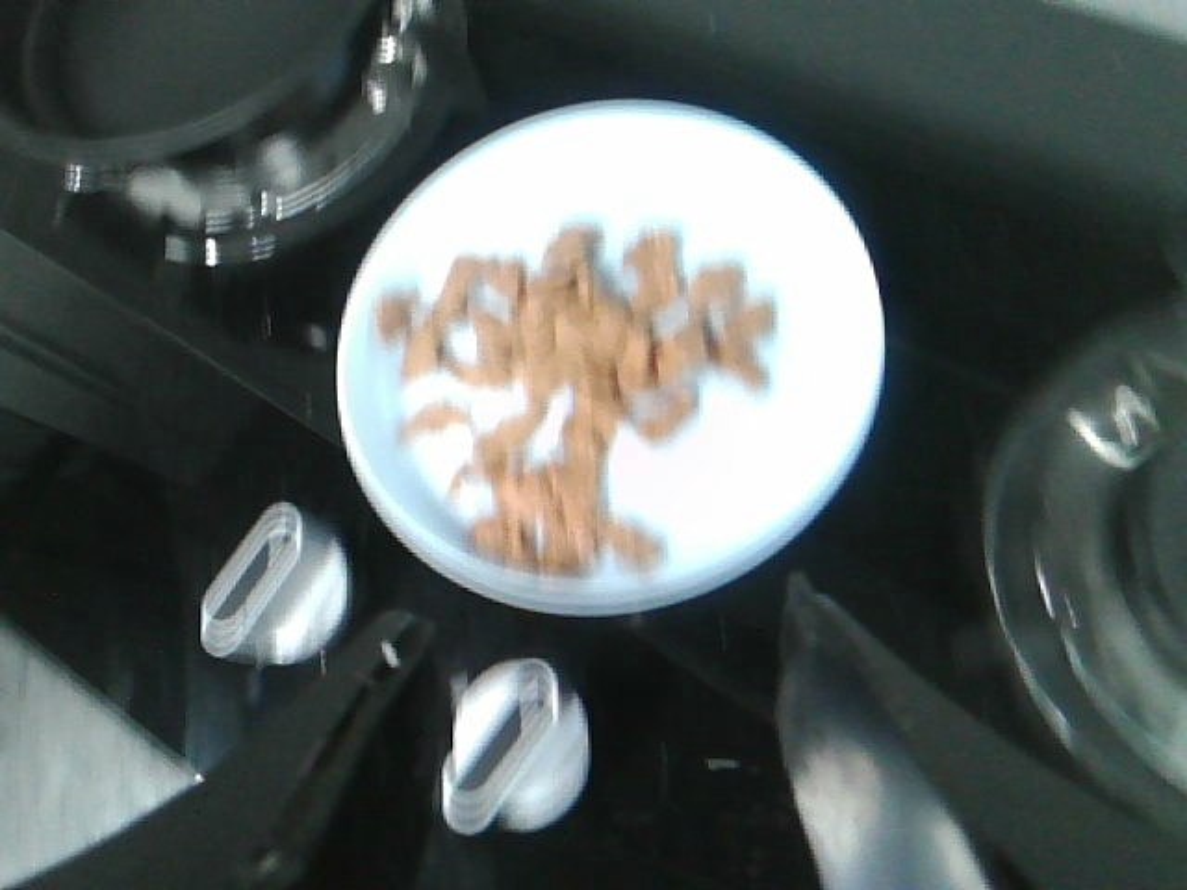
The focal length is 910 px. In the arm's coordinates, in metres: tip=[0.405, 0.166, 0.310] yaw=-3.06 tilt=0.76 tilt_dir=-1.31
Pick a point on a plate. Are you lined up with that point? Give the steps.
Plate: at (744, 477)
Where the gripper would land, going straight down: (709, 747)
Offset right in the picture ≈ 0.018 m
Offset up in the picture ≈ 0.082 m
Picture right, in the arm's axes = (cos(yaw), sin(yaw)) = (cos(-3.06), sin(-3.06)) = (-0.997, -0.082)
Picture up, in the arm's axes = (-sin(yaw), cos(yaw)) = (0.082, -0.997)
Move = offset right · picture right + offset up · picture up = 0.018 · (-0.997, -0.082) + 0.082 · (0.082, -0.997) = (-0.011, -0.083) m
New position = tip + move = (0.405, 0.166) + (-0.011, -0.083) = (0.394, 0.083) m
Distance to move = √((-0.011)² + (-0.083)²) = 0.084 m
Lined up (within 0.02 m)? 0.084 ≥ 0.02, so no
